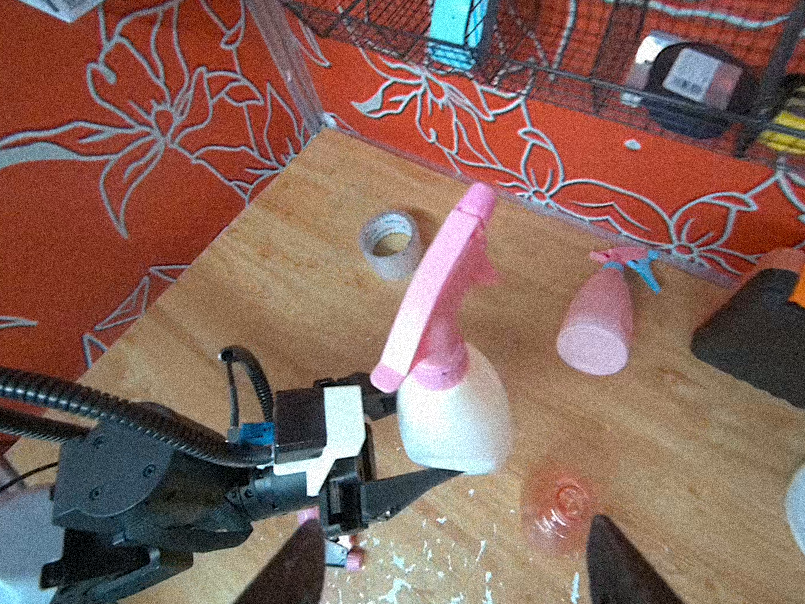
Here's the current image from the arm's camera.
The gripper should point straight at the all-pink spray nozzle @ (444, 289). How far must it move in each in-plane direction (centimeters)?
For a straight-on approach to the all-pink spray nozzle @ (444, 289), shift the end effector 0.7 centimeters left and 2.7 centimeters up.
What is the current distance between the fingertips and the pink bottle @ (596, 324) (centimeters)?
The Euclidean distance from the gripper fingertips to the pink bottle @ (596, 324) is 38.6 centimeters.
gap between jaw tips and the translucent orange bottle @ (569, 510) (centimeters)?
From the end effector fingertips to the translucent orange bottle @ (569, 510) it is 40.1 centimeters.
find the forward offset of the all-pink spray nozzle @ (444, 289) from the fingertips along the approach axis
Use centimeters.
Along the tool axis, the all-pink spray nozzle @ (444, 289) sits beyond the tool tip by 8.2 centimeters.
